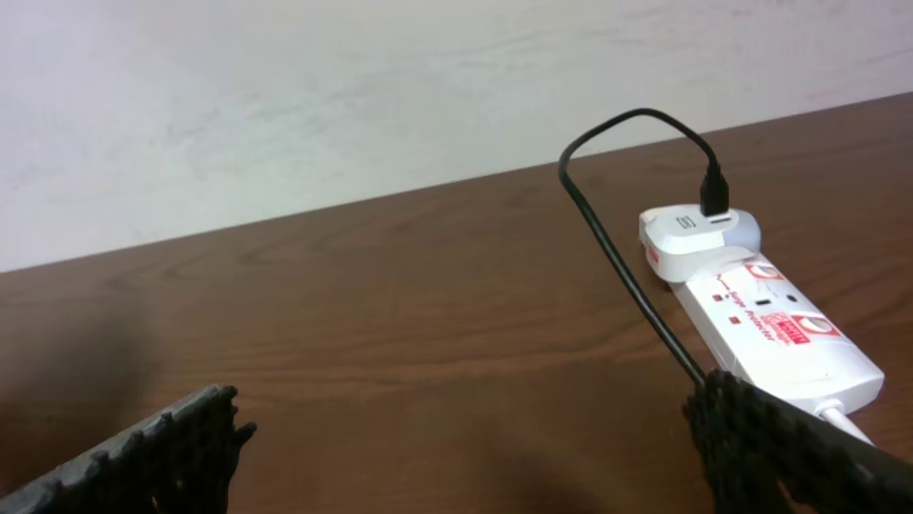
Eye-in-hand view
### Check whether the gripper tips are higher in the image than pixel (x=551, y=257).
No.

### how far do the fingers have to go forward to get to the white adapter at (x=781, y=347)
14.1 centimetres.

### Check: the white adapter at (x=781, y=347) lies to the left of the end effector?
No.

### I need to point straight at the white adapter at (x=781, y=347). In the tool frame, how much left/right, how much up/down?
18.3 centimetres right, 8.2 centimetres down.

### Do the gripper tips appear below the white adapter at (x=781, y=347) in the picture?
Yes.

